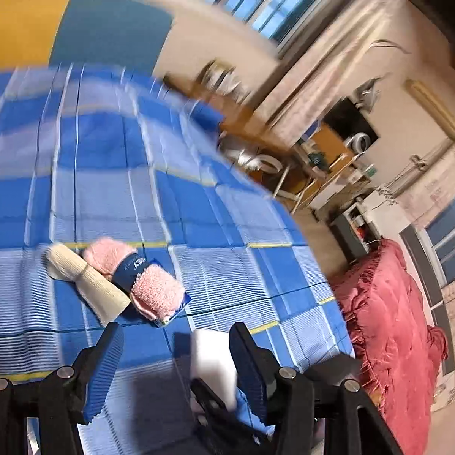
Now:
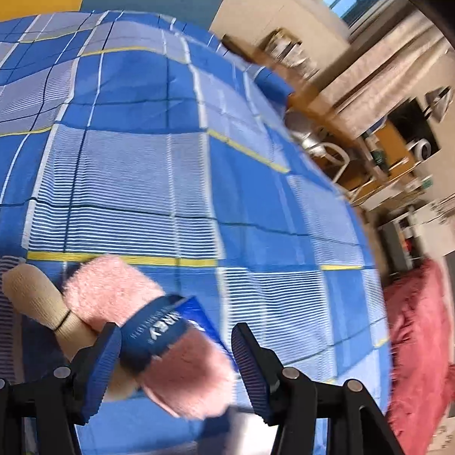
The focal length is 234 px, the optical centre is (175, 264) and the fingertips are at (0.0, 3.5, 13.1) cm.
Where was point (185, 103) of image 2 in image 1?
[137, 149]
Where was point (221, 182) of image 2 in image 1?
[165, 196]
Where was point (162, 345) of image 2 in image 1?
[141, 269]
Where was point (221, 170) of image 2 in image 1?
[164, 189]
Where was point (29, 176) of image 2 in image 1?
[45, 200]
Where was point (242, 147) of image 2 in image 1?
[177, 173]
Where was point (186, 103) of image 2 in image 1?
[137, 148]
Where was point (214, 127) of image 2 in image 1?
[157, 162]
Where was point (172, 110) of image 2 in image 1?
[129, 154]
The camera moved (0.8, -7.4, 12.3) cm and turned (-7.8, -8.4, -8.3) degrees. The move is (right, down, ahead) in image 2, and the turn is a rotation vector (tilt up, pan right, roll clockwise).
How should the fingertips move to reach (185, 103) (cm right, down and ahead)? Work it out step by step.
Same point in image 1: (137, 149)
Lens distortion: too large to triangulate
Depth: about 23.3 cm
Right of the camera: about 1.2 cm
Down from the camera: about -19.5 cm
Offset = (right, down, depth) - fingertips = (1.2, -19.5, 23.3) - (0.0, 3.5, 13.1) = (1.2, -23.0, 10.2) cm
If I closed now, would that point be between the fingertips? no
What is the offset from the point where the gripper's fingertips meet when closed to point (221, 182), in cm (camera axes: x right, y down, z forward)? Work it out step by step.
Same point in image 1: (165, 196)
Lens distortion: too large to triangulate
Depth: about 24.0 cm
Right of the camera: about 5.0 cm
Down from the camera: about -9.0 cm
Offset = (right, down, depth) - fingertips = (5.0, -9.0, 24.0) - (0.0, 3.5, 13.1) = (5.0, -12.5, 10.9) cm
If I closed now, would that point be between the fingertips? no
